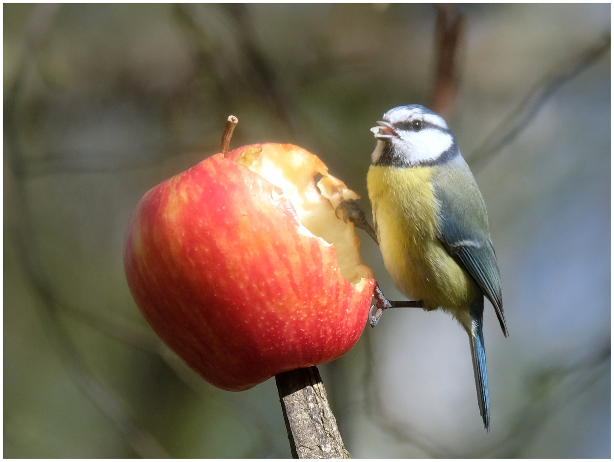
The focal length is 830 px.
<question>I'm about to grab the wooden stick at pixel (309, 416). How wide is it in millimetres? Don't use digits.</question>
<answer>thirteen millimetres</answer>
<question>hey which is further back, the blue tit bird or the bitten apple at pixel (249, 265)</question>
<answer>the blue tit bird</answer>
<question>How broad is the blue tit bird in millimetres? Don't use digits.</question>
<answer>forty-two millimetres</answer>
